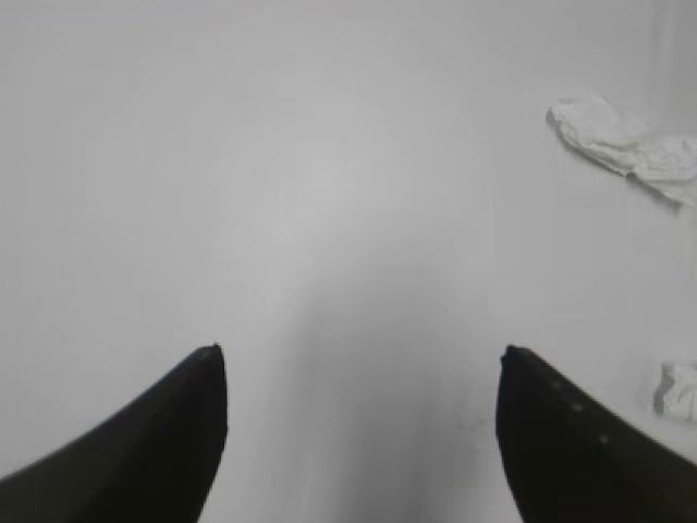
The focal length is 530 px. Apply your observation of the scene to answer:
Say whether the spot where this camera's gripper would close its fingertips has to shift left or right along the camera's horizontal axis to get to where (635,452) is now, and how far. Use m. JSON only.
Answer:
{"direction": "right", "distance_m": 0.038}

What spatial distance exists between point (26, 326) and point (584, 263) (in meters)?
0.334

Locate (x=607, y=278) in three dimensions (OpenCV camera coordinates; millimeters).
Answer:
(159, 21, 333)

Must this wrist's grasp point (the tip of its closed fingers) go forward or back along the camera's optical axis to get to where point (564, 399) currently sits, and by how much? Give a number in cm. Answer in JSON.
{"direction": "back", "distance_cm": 2.7}

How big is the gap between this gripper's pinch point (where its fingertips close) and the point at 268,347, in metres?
0.205

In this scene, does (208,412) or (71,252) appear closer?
(208,412)

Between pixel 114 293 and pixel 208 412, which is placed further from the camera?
pixel 114 293

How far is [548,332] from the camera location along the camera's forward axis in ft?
1.069

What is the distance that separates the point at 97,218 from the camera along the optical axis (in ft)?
1.054

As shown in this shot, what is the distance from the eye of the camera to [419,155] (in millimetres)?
338

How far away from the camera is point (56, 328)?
0.312 m

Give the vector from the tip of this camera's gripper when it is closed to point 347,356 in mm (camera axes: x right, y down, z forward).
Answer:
(-3, 32, 198)

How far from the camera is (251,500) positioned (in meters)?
0.305

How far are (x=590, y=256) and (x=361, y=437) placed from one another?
17.8cm

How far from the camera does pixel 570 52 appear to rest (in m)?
0.354

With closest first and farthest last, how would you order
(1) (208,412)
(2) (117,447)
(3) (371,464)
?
(2) (117,447), (1) (208,412), (3) (371,464)

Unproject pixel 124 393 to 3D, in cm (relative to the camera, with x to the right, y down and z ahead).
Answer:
(-12.8, 8.6, 30.9)

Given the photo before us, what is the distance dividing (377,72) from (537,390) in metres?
0.283

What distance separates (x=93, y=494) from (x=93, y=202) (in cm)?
28.9

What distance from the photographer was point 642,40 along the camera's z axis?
35.8 cm

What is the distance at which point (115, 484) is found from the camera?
0.070 metres

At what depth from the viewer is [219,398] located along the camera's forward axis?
11.4cm

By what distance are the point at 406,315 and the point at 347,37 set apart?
7.11 inches

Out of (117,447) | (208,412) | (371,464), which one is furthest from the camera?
(371,464)

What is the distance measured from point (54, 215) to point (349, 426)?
214 mm

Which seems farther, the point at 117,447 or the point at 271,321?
the point at 271,321

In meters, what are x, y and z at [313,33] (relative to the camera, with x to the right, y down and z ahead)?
(-0.023, -0.135, 0.345)
